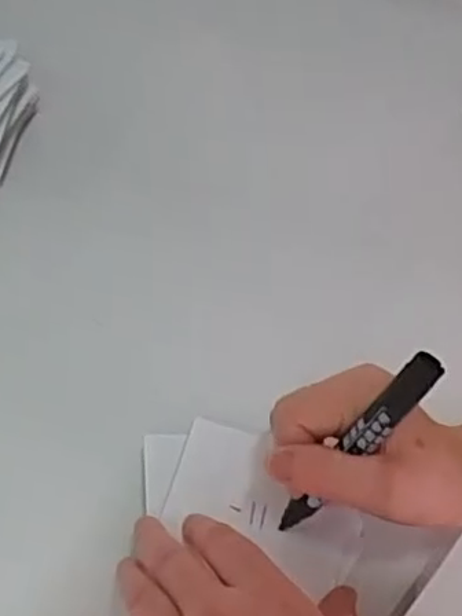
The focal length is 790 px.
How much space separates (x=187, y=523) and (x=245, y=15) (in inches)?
21.23

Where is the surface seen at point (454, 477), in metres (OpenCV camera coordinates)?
(0.100, 0.076, 0.355)

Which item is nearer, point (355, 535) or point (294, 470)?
point (294, 470)

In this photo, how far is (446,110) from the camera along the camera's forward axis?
764mm

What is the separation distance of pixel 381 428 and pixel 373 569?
111mm

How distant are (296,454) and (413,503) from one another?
5.5 centimetres

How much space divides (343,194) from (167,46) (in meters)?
0.370

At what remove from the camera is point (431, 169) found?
1.991ft

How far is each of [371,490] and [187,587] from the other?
0.089 m

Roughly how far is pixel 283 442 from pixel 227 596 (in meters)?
0.074

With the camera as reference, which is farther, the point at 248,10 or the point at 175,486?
the point at 248,10

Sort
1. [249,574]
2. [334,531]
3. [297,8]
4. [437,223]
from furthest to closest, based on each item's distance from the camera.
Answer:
[297,8] → [437,223] → [334,531] → [249,574]

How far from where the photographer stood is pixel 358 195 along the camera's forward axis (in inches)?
23.42

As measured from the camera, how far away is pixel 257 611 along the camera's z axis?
30.6 cm

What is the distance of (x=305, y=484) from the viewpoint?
1.135ft

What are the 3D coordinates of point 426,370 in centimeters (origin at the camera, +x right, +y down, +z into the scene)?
(8.0, 2.6, 32.8)

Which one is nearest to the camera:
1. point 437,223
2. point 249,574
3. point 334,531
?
point 249,574

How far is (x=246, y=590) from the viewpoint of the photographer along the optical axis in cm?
31.4

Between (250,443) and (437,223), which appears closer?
(250,443)

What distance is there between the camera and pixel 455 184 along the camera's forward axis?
603 mm

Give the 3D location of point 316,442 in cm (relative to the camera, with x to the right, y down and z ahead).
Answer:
(3.8, 6.0, 35.2)

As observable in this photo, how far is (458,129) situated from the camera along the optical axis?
2.068ft

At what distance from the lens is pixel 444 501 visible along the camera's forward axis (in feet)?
1.163
